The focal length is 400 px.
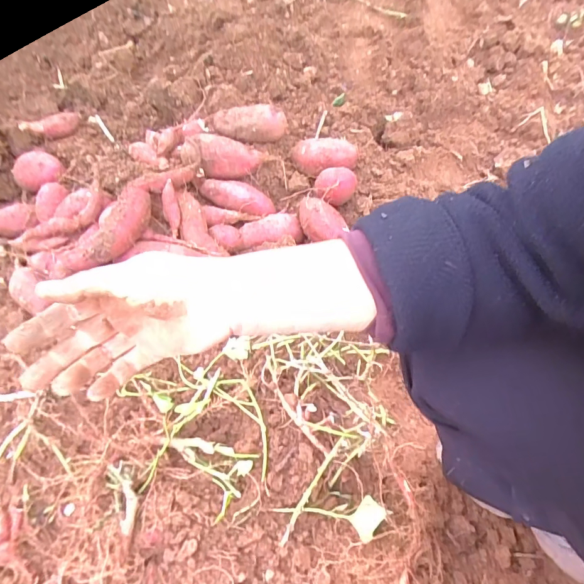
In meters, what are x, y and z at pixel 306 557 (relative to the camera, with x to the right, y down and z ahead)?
(0.020, 0.360, 0.547)

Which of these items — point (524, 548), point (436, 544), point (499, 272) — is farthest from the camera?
point (524, 548)

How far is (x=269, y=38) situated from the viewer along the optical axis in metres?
1.064

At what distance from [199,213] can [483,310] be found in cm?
57.4

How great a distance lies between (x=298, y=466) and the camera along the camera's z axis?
576 millimetres

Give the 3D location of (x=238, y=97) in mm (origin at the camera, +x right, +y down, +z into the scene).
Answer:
(-117, -430, 889)

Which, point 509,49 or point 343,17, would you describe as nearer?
point 509,49

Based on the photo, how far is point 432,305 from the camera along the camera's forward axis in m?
0.279

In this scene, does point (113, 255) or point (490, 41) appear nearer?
point (113, 255)

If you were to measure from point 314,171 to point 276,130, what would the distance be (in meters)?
0.126

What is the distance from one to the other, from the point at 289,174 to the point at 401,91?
461 millimetres

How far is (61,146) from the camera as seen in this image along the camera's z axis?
88.2 centimetres

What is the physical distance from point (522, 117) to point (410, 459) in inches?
35.60

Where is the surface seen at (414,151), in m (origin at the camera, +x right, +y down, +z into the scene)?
(0.283, -0.325, 0.929)

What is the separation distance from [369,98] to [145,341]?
0.931 meters

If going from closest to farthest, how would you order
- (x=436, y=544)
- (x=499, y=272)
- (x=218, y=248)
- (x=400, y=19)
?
(x=499, y=272) < (x=436, y=544) < (x=218, y=248) < (x=400, y=19)

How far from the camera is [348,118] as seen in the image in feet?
3.096

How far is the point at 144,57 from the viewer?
111.9cm

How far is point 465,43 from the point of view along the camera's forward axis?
120.3 cm

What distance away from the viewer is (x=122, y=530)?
0.492 metres

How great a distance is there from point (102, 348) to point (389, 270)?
8.63 inches

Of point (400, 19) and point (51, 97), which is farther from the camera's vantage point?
point (400, 19)

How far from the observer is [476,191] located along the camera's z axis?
30.9 cm
